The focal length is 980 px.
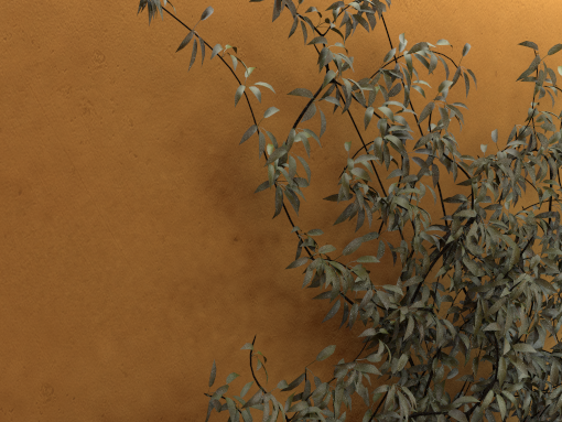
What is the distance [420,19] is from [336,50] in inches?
14.0

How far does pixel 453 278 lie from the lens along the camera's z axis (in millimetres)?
3004

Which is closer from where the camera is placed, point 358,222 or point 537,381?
point 358,222

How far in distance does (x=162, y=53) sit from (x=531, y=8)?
144 centimetres

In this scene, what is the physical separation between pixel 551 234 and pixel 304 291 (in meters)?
0.87

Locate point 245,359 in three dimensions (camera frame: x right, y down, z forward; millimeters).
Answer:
(-104, 440, 2916)

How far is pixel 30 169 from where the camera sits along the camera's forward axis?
8.55 feet

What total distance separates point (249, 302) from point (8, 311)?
2.25ft

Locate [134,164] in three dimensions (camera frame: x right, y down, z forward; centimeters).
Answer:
(-40, -13, 274)

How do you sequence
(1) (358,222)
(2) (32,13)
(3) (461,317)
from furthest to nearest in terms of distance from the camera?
(3) (461,317)
(1) (358,222)
(2) (32,13)

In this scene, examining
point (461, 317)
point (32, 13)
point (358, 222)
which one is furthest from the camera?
point (461, 317)

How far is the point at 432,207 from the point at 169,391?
107cm

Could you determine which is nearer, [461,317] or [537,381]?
[537,381]

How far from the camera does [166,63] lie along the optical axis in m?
2.78

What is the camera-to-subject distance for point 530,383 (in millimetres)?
2902

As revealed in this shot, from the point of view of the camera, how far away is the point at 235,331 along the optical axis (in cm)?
290

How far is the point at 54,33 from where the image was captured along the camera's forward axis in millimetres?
2627

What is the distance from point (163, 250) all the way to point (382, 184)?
2.54 feet

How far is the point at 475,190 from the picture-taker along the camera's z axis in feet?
9.35

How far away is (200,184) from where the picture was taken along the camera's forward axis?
284cm

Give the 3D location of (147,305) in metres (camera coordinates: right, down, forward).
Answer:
(-0.37, 0.26, 2.76)

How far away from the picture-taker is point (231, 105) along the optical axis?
9.45 ft

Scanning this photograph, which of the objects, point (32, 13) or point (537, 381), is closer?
point (32, 13)
